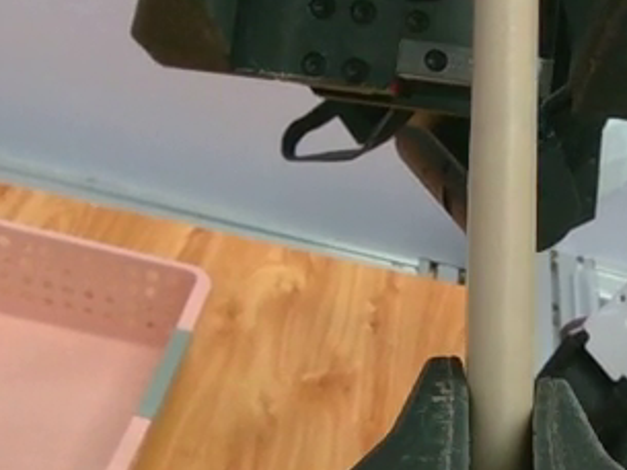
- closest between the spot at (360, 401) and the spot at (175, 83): the spot at (360, 401)
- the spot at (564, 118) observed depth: 0.330 metres
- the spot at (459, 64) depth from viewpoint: 0.225 metres
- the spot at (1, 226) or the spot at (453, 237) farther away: the spot at (453, 237)
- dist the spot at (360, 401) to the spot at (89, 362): 0.201 metres
